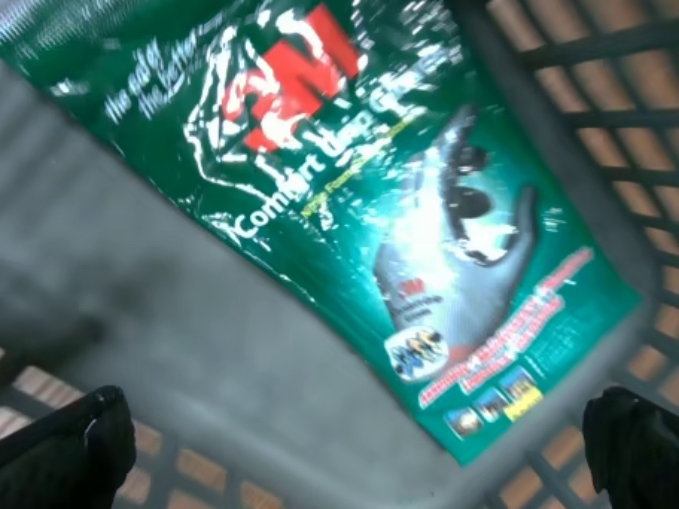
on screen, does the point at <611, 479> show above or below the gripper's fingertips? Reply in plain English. In the frame, the point at <611, 479> is below the gripper's fingertips.
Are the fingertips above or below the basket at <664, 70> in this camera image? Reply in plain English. The fingertips appear below the basket at <664, 70> in the camera image.
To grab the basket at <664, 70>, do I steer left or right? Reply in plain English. To center on the basket at <664, 70>, the arm must translate right.
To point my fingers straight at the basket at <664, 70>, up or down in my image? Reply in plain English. In the camera picture, the jaws need to travel toward the basket at <664, 70> by going up.
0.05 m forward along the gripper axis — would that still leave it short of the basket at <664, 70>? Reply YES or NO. YES.
